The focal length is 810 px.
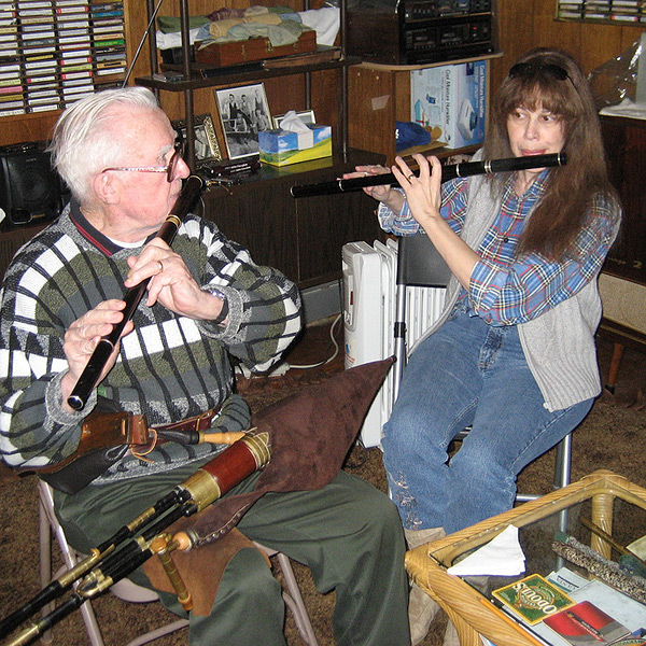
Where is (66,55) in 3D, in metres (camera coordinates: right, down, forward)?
(-0.77, -0.80, 2.41)

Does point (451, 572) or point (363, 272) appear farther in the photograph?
point (363, 272)

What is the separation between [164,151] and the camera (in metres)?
1.36

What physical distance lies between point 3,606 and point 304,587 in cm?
66

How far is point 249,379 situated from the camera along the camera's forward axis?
283cm

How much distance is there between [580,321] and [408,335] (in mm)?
648

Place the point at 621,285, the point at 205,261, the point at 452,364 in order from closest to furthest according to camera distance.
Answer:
the point at 205,261
the point at 452,364
the point at 621,285

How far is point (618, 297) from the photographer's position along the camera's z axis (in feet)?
8.82

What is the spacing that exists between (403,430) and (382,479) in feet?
1.92

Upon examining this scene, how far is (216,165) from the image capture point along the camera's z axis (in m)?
2.71

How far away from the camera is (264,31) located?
102 inches

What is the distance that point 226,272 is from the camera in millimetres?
1479

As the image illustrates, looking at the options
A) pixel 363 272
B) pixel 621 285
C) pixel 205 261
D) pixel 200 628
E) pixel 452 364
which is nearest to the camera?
pixel 200 628

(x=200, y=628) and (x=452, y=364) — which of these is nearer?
(x=200, y=628)

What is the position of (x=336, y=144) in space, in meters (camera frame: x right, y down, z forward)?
(0.05, -0.68, 3.10)

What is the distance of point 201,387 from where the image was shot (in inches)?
56.0

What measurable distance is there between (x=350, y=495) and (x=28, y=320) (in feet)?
2.02

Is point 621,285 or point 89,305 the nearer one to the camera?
point 89,305

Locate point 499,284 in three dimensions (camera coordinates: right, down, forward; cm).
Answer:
(35, -8, 162)

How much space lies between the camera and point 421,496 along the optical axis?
67.4 inches

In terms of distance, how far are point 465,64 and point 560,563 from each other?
2178 millimetres

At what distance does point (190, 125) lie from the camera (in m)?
2.57

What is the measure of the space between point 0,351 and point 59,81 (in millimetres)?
1437
